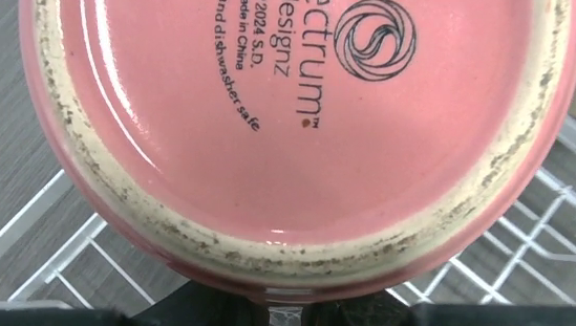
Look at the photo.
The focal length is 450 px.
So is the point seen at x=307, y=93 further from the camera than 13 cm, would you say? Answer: nope
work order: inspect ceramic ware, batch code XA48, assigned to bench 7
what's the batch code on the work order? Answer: batch code XA48
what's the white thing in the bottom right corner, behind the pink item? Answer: a white wire rack
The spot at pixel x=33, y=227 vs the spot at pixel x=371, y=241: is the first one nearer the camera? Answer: nope
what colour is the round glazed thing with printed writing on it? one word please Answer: pink
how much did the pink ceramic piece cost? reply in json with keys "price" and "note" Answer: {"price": null, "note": "can't tell the price from the photo"}
